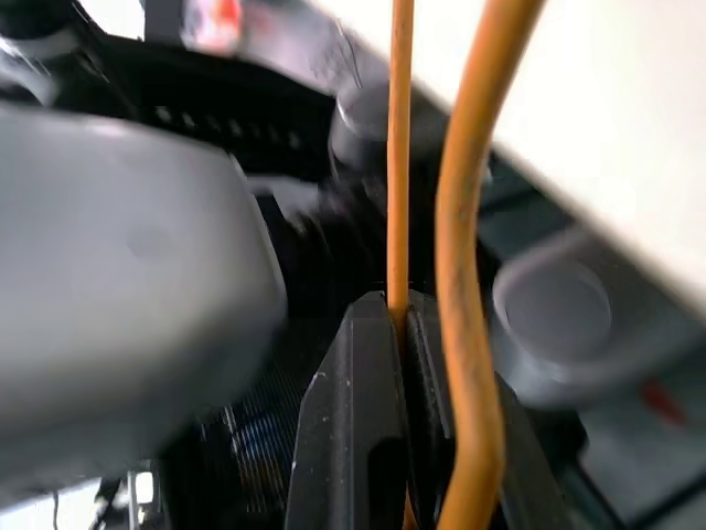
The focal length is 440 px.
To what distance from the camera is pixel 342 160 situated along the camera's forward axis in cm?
42.1

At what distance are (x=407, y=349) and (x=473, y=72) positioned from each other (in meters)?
0.045

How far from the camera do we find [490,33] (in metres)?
0.052

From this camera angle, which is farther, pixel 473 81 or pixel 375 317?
pixel 375 317

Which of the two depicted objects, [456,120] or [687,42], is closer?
[456,120]

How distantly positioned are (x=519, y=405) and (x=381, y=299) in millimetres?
31

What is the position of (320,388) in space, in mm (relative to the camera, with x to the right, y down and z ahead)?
(-5, 19, 68)

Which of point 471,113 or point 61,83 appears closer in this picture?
point 471,113

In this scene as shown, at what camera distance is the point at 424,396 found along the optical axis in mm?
64

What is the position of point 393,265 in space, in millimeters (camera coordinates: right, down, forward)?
(8, 0, 84)

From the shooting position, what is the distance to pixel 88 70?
1.211ft

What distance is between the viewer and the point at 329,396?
0.214 ft

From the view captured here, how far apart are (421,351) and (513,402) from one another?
15 mm

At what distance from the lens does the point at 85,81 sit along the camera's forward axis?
0.371 m

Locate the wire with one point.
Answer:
(399, 165)

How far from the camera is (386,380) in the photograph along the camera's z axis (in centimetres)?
6.4

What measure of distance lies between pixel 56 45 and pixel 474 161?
41.5 centimetres

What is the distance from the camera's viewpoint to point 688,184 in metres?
0.111
